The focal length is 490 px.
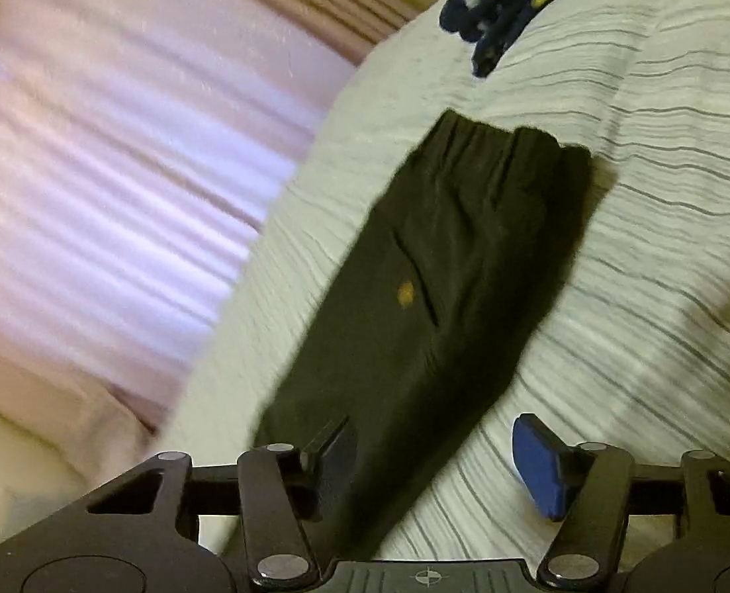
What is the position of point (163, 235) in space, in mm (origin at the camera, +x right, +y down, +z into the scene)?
(-853, -257, 1954)

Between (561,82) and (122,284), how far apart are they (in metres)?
2.012

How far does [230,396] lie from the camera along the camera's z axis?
34.49 inches

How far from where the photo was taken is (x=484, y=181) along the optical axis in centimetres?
25.9

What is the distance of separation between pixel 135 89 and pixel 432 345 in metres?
2.063

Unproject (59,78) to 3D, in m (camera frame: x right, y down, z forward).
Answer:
(-1.345, -0.926, 1.683)

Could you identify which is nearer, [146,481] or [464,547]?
[146,481]

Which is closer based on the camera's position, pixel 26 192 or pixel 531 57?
pixel 531 57

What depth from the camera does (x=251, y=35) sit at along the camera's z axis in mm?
1854

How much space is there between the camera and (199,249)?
2.005 meters

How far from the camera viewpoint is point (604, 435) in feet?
0.521

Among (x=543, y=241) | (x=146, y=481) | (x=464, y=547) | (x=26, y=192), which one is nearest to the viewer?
(x=146, y=481)

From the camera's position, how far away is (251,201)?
2.021 meters

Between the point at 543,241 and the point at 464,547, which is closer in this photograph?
the point at 464,547

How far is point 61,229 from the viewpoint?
182.3 cm

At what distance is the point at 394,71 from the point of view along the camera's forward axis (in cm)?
94.4

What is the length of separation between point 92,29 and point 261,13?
76.0cm

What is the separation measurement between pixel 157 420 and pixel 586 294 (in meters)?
2.198

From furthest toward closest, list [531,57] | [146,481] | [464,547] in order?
[531,57]
[464,547]
[146,481]

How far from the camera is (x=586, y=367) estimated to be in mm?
180

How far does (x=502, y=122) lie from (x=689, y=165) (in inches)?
8.32

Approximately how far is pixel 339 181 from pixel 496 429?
71.9 cm

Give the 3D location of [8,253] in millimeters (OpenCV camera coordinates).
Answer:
(-1587, -197, 1764)
